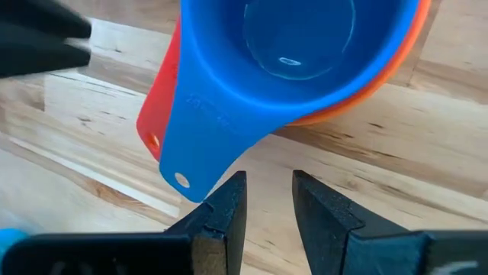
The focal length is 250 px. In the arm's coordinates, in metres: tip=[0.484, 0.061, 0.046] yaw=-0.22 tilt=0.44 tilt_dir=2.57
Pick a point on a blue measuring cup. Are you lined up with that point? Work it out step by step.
Blue measuring cup: pixel (280, 56)
Where the gripper would land: (296, 153)
Offset right in the image: about -0.008 m
Offset up in the image: about 0.056 m
Image right, in the arm's axes = (cos(yaw), sin(yaw)) = (cos(-0.22), sin(-0.22)) = (0.976, -0.218)
Image up, in the arm's axes = (-sin(yaw), cos(yaw)) = (0.218, 0.976)
Move = offset right * image right + offset up * image up = -0.008 * (0.976, -0.218) + 0.056 * (0.218, 0.976) = (0.004, 0.056) m
New position = tip + move = (0.484, 0.061) + (0.004, 0.056) = (0.488, 0.117) m
Length of the move = sqrt(0.004^2 + 0.056^2) = 0.056 m
Lined up (within 0.02 m)? 0.056 >= 0.02, so no
